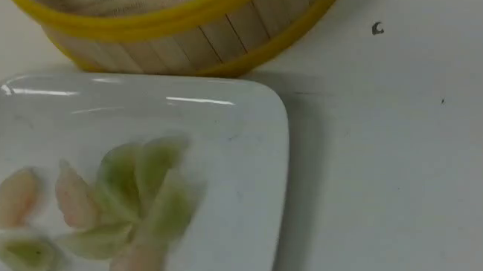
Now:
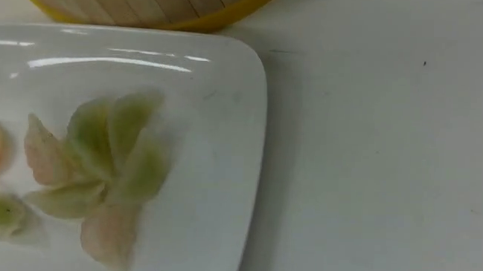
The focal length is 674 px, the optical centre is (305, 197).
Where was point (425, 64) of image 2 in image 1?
[443, 102]
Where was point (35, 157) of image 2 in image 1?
[65, 201]
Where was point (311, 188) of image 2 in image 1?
[333, 226]
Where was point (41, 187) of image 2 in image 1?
[71, 229]
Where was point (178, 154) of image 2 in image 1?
[203, 195]
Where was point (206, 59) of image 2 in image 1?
[230, 103]
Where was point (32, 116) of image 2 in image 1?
[63, 161]
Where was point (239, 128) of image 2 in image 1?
[262, 168]
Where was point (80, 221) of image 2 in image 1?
[108, 262]
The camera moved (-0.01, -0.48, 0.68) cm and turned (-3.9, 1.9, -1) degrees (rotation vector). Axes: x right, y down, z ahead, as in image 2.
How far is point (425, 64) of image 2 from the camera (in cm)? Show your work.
Match in image 1: (443, 102)
Lens distortion: small
Corrected for the turn = (443, 102) rotated by (3.9, -1.9, 1) degrees = (423, 58)
Shift in y = 58 − 64 = -6 px, too small to triangulate
Depth by eye ≈ 40.1 cm
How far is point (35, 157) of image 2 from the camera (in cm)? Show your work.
Match in image 1: (65, 201)
Lens distortion: small
Corrected for the turn = (65, 201) rotated by (3.9, -1.9, 1) degrees = (39, 150)
Shift in y = 150 − 157 = -7 px, too small to triangulate
Depth by eye ≈ 42.2 cm
